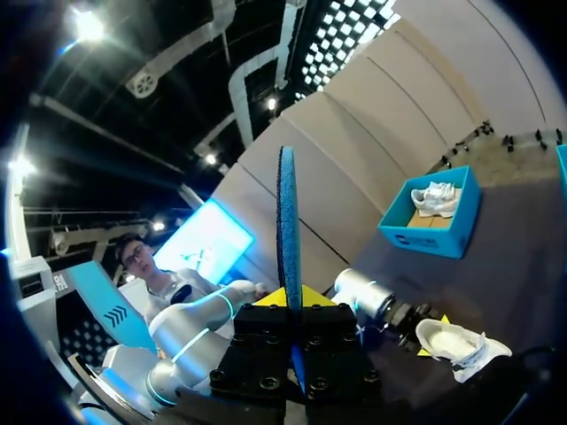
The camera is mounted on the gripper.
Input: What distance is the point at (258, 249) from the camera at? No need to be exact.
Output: Approx. 202 cm
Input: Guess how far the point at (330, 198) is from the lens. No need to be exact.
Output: Approx. 191 cm
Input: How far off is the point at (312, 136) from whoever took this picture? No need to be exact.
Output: Approx. 178 cm
